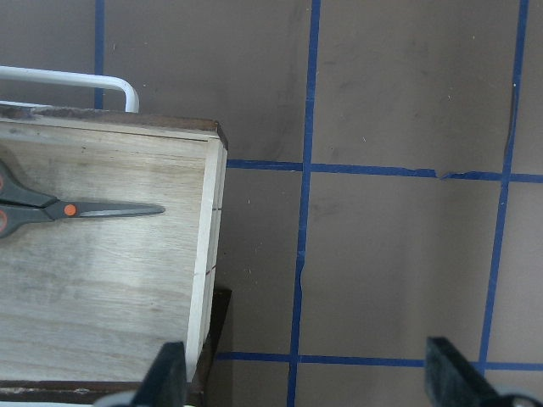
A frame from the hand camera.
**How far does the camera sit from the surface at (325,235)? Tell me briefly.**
Looks like 47.3 cm.

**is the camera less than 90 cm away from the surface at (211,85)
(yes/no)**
Yes.

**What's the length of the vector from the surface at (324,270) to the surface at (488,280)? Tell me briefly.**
Roughly 20.2 cm in a straight line.

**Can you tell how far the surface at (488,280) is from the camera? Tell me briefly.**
Roughly 48.2 cm.

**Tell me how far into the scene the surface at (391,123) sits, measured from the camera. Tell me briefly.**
45.8 cm or so.

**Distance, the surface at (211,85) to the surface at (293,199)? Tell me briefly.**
16.2 cm

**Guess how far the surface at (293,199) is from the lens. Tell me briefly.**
Around 46.7 cm.

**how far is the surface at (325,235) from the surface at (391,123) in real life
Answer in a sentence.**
My estimate is 15.2 cm.

